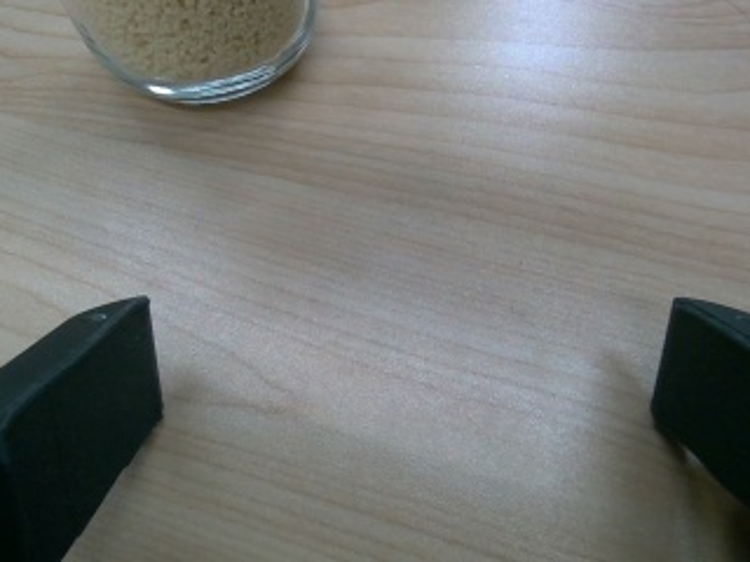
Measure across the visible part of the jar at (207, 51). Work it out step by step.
True size ≈ 4.7 cm
Edge pixels: (94, 51), (301, 51)
Apparent size = 301 - 94 = 207 px
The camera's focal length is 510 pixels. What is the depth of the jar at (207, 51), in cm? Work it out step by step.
Depth = focal length · true size / apparent size = 510 · 4.7 / 207 = 11.6 cm
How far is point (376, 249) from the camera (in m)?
0.11
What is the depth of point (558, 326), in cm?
10.3
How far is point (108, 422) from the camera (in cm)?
6.8
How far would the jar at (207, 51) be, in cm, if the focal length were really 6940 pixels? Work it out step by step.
Depth = focal length · true size / apparent size = 6940 · 4.7 / 207 = 157.6 cm
